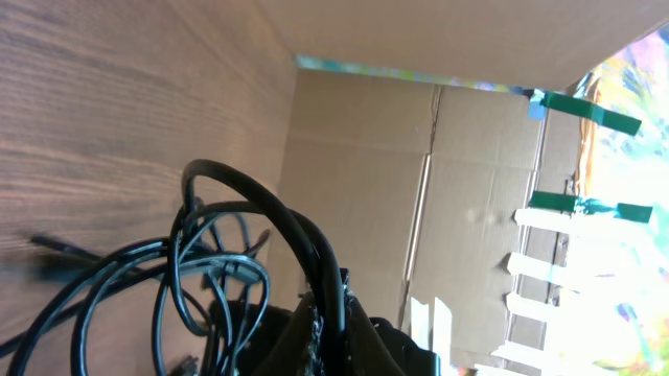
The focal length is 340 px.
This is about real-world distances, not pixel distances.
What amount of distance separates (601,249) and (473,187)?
378 millimetres

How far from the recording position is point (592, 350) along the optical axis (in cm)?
91.9

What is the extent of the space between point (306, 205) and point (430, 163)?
15.37 inches

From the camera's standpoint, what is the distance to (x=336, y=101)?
1045 mm

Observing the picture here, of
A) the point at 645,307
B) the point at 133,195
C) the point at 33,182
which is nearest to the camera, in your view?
the point at 33,182

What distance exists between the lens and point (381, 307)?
100.9 centimetres

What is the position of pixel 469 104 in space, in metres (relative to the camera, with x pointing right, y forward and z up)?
(0.392, 0.988, 0.244)

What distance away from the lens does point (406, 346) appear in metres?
0.250

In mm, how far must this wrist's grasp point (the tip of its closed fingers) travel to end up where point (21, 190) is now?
356

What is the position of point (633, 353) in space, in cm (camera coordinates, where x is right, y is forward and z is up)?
(80.0, 90.3, -44.3)

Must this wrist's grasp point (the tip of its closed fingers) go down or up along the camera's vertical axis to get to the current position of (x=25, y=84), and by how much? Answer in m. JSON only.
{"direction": "up", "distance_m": 0.125}

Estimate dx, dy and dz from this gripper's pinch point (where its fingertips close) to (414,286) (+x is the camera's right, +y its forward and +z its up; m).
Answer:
(0.232, 0.901, -0.255)

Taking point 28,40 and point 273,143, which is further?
point 273,143

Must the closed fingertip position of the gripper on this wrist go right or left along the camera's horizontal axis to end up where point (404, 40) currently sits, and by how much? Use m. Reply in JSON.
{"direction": "right", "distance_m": 0.162}

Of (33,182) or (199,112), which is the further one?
(199,112)

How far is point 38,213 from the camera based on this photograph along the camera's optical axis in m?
0.325

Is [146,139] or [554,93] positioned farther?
[554,93]

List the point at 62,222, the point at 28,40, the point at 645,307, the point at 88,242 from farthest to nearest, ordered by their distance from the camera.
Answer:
1. the point at 645,307
2. the point at 88,242
3. the point at 62,222
4. the point at 28,40

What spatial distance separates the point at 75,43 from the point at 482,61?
0.812 m

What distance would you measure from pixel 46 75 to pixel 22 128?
0.178 ft

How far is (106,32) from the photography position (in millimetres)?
366

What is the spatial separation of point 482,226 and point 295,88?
69.5cm

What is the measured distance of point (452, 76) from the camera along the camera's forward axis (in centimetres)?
96.7

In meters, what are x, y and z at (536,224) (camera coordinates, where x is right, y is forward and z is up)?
(0.567, 0.950, -0.100)

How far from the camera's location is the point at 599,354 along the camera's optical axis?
91.6 cm

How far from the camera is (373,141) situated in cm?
102.4

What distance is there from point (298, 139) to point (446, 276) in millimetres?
603
